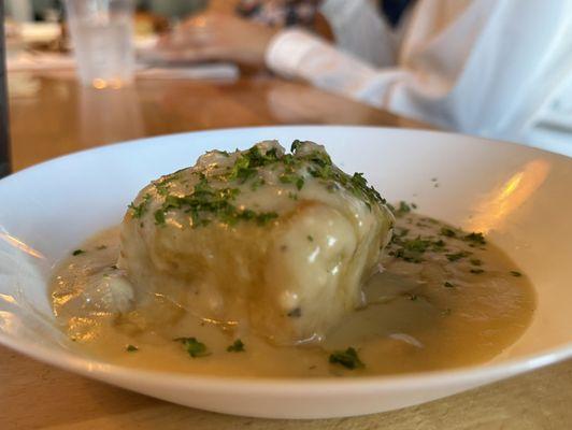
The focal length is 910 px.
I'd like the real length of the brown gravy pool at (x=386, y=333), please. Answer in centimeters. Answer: Looks like 15.5 centimetres.
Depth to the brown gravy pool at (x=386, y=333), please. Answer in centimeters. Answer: Roughly 29.1 centimetres.
